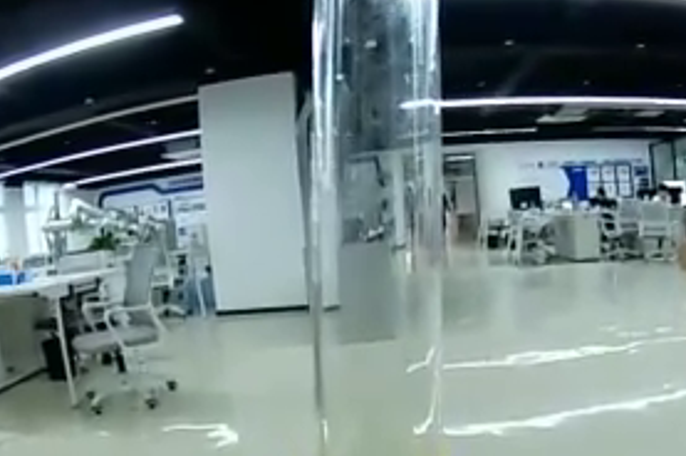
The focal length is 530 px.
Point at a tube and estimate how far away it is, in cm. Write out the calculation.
Location: (372, 21)
Edges: (313, 266), (442, 266)
Size in pixels = 442 − 313 = 129 px
True size ≈ 2.1 cm
Distance = focal length × true size ÷ size in pixels = 530 × 2.1 ÷ 129 = 8.6 cm
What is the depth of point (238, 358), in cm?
360.0
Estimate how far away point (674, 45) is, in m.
4.429
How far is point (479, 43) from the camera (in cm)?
455.2
